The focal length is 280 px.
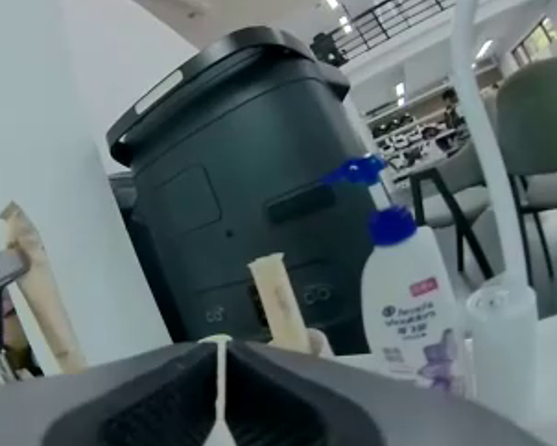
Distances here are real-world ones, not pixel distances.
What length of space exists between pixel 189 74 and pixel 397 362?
49.9cm

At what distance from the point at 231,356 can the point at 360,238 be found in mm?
404

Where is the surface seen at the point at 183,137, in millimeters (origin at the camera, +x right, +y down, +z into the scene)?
(-189, -174, 520)

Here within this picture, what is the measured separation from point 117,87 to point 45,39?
1.42m

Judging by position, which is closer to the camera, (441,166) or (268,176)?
(268,176)

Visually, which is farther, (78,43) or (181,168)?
(78,43)

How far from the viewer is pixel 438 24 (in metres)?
4.08

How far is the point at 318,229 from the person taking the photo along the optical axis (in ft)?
1.58

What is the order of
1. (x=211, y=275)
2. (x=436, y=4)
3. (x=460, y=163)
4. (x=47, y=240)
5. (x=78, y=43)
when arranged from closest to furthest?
(x=47, y=240)
(x=211, y=275)
(x=460, y=163)
(x=78, y=43)
(x=436, y=4)

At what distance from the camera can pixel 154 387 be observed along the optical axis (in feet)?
0.22

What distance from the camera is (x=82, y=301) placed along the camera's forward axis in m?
0.43

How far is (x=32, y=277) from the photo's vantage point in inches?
8.01

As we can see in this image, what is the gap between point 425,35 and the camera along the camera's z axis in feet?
13.92

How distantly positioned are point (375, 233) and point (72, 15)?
2.56 metres

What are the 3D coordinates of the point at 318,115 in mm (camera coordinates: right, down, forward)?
(75, -190, 478)

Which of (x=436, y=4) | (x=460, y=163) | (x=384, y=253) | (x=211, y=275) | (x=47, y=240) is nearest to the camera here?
(x=384, y=253)

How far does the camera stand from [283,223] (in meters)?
0.49

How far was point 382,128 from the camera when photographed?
5498 mm

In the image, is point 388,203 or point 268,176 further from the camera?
point 268,176

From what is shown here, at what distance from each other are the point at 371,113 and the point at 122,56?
17.132 feet

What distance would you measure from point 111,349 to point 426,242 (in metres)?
0.54

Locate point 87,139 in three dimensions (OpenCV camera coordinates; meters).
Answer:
(-0.428, -0.189, 0.516)

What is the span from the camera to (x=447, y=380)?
21.4 centimetres
